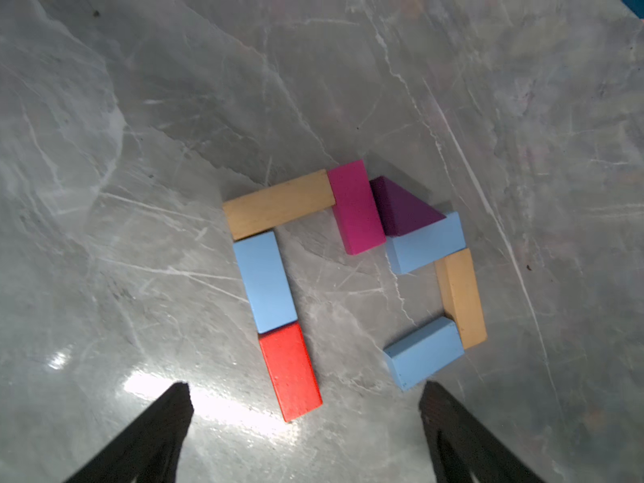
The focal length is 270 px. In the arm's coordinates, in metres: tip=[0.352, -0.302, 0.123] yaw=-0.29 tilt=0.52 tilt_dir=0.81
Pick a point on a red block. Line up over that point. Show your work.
Red block: pixel (289, 369)
Spot straight below the gripper: (277, 319)
Offset right in the picture ≈ 0.009 m
Offset up in the picture ≈ -0.033 m
Picture right, in the arm's axes = (cos(yaw), sin(yaw)) = (cos(-0.29), sin(-0.29)) = (0.958, -0.286)
Picture up, in the arm's axes = (-sin(yaw), cos(yaw)) = (0.286, 0.958)
Move = offset right * picture right + offset up * picture up = 0.009 * (0.958, -0.286) + (-0.033) * (0.286, 0.958) = (-0.001, -0.034) m
Target = tip + move = (0.352, -0.302) + (-0.001, -0.034) = (0.351, -0.336) m
Length of the move = sqrt((-0.001)^2 + (-0.034)^2) = 0.034 m
Lined up before the move (within 0.02 m)? 0.034 >= 0.02, so no
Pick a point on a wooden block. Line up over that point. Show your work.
Wooden block: pixel (281, 204)
Spot straight below the gripper: (277, 319)
Offset right in the picture ≈ 0.003 m
Offset up in the picture ≈ 0.074 m
Picture right, in the arm's axes = (cos(yaw), sin(yaw)) = (cos(-0.29), sin(-0.29)) = (0.958, -0.286)
Picture up, in the arm's axes = (-sin(yaw), cos(yaw)) = (0.286, 0.958)
Move = offset right * picture right + offset up * picture up = 0.003 * (0.958, -0.286) + 0.074 * (0.286, 0.958) = (0.024, 0.070) m
Target = tip + move = (0.352, -0.302) + (0.024, 0.070) = (0.376, -0.232) m
Length of the move = sqrt(0.024^2 + 0.070^2) = 0.074 m
Lined up before the move (within 0.02 m)? 0.074 >= 0.02, so no
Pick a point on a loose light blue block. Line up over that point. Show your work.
Loose light blue block: pixel (425, 352)
Spot straight below the gripper: (277, 319)
Offset right in the picture ≈ 0.116 m
Offset up in the picture ≈ -0.032 m
Picture right, in the arm's axes = (cos(yaw), sin(yaw)) = (cos(-0.29), sin(-0.29)) = (0.958, -0.286)
Picture up, in the arm's axes = (-sin(yaw), cos(yaw)) = (0.286, 0.958)
Move = offset right * picture right + offset up * picture up = 0.116 * (0.958, -0.286) + (-0.032) * (0.286, 0.958) = (0.102, -0.064) m
Target = tip + move = (0.352, -0.302) + (0.102, -0.064) = (0.454, -0.366) m
Length of the move = sqrt(0.102^2 + (-0.064)^2) = 0.120 m
Lined up before the move (within 0.02 m)? 0.120 >= 0.02, so no
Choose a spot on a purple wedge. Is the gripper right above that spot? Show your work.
Purple wedge: pixel (401, 208)
Spot straight below the gripper: (277, 319)
Offset right in the picture ≈ 0.085 m
Offset up in the picture ≈ 0.071 m
Picture right, in the arm's axes = (cos(yaw), sin(yaw)) = (cos(-0.29), sin(-0.29)) = (0.958, -0.286)
Picture up, in the arm's axes = (-sin(yaw), cos(yaw)) = (0.286, 0.958)
Move = offset right * picture right + offset up * picture up = 0.085 * (0.958, -0.286) + 0.071 * (0.286, 0.958) = (0.102, 0.044) m
Target = tip + move = (0.352, -0.302) + (0.102, 0.044) = (0.454, -0.258) m
Length of the move = sqrt(0.102^2 + 0.044^2) = 0.111 m
Lined up (within 0.02 m)? 0.111 >= 0.02, so no
